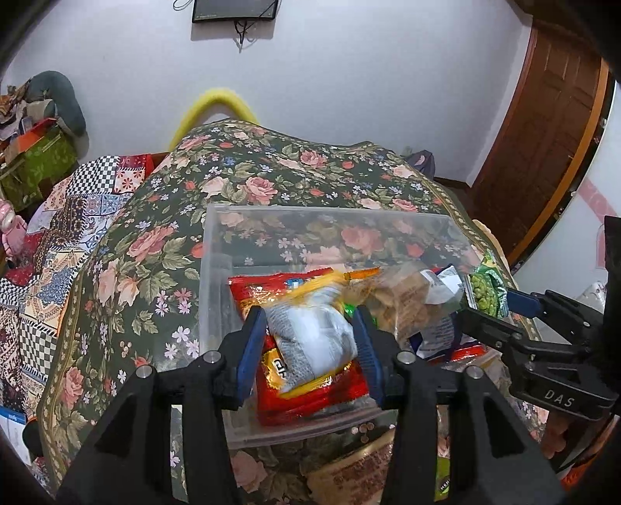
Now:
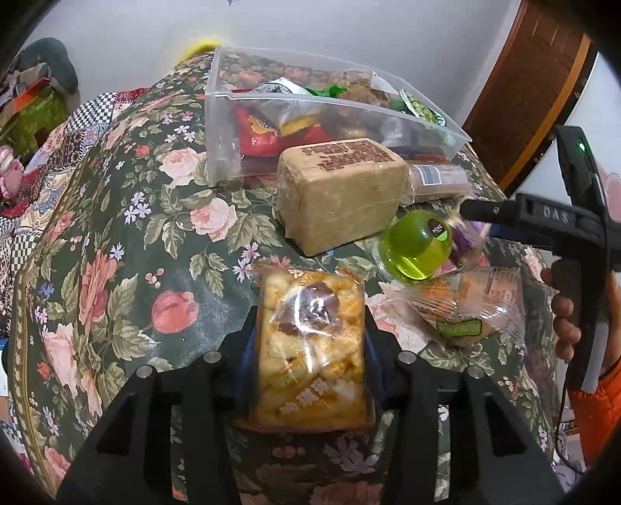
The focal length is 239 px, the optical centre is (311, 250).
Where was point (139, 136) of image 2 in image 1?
[132, 330]
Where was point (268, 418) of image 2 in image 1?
moved
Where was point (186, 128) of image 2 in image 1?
[187, 333]
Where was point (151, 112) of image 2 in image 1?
[141, 269]
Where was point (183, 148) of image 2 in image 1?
hidden
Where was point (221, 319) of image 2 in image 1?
out of view
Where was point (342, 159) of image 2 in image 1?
[372, 486]
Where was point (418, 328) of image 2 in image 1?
out of view
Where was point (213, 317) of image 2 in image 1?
out of view
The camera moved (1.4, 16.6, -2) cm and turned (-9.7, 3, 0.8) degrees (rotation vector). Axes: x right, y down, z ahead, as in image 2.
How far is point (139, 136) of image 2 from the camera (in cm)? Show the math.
Match in image 1: (132, 330)
Lens distortion: too large to triangulate
Depth by eye ≈ 18.2 cm
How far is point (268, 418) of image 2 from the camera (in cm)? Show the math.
Match in image 1: it moved, so can't triangulate
Depth by eye ≈ 7.2 cm
